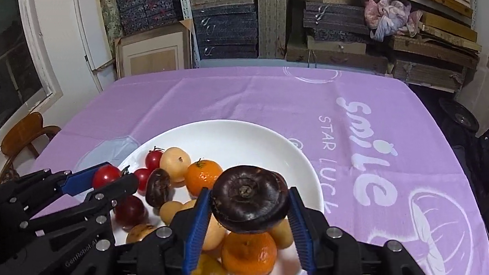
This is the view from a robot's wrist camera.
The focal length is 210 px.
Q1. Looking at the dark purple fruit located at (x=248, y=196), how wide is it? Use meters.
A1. Something like 0.040 m.

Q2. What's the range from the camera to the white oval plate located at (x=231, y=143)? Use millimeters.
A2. Maybe 295 mm.

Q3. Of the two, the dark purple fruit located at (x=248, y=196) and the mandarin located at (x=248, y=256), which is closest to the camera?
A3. Looks like the dark purple fruit.

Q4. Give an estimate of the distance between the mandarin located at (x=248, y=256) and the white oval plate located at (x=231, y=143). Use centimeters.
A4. roughly 17.2 cm

